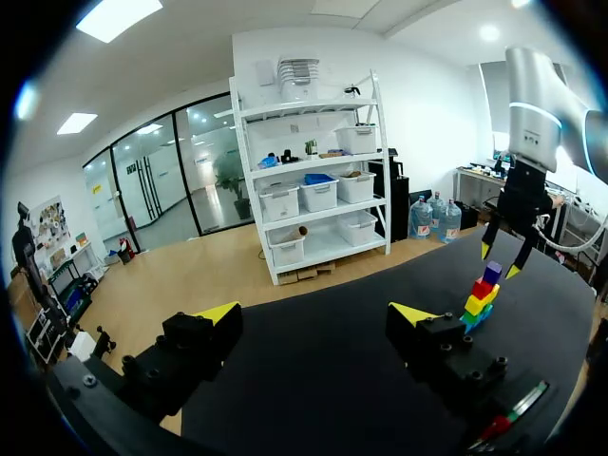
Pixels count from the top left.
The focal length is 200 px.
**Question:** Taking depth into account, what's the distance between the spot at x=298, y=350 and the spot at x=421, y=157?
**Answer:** It's about 254.4 cm.

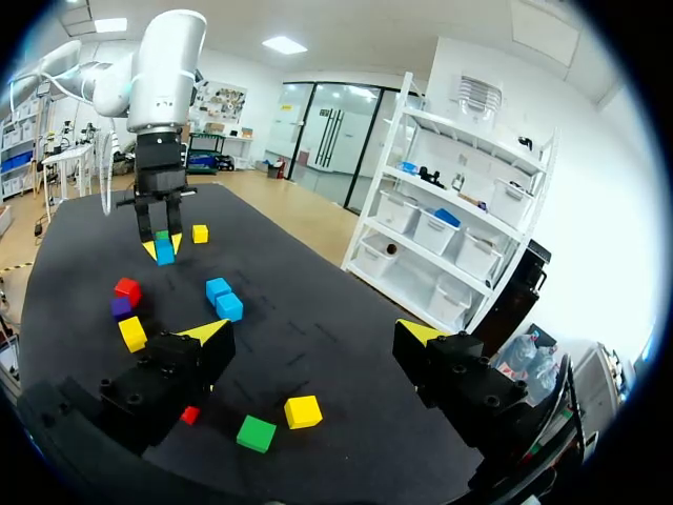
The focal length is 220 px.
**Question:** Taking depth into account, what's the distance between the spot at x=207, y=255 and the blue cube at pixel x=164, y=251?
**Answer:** It's about 12.3 cm.

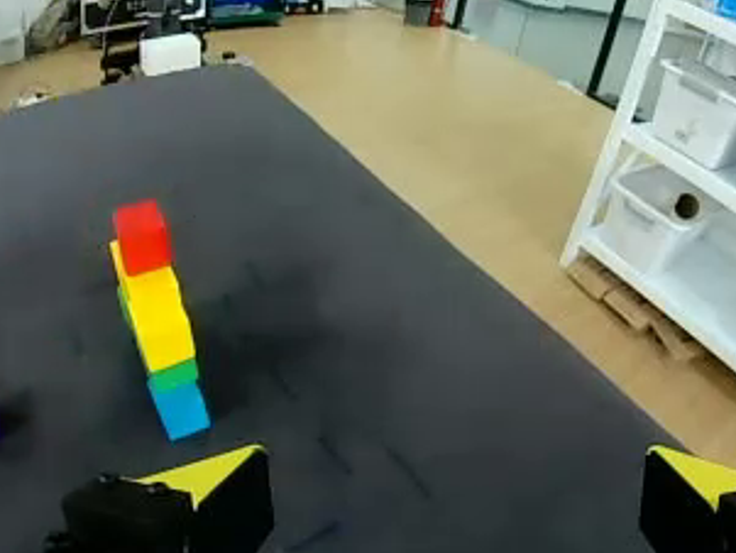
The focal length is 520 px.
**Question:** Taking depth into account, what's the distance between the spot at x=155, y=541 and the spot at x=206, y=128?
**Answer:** It's about 64.5 cm.

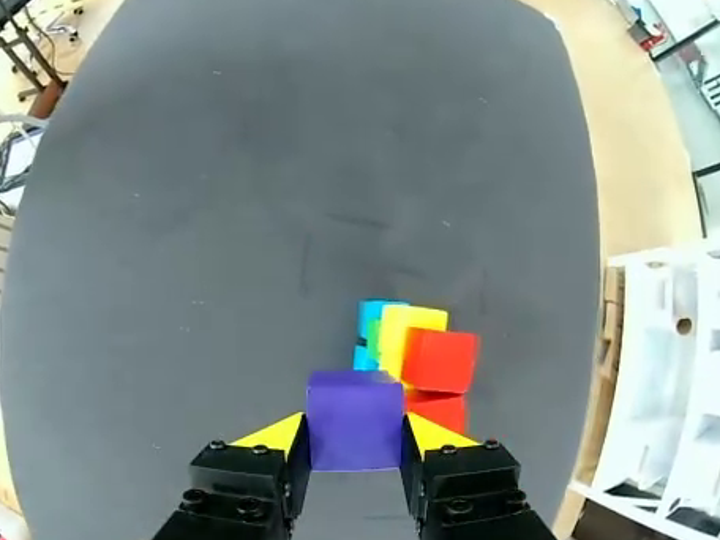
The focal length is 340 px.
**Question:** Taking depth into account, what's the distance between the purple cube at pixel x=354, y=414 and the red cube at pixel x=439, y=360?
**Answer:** It's about 6.5 cm.

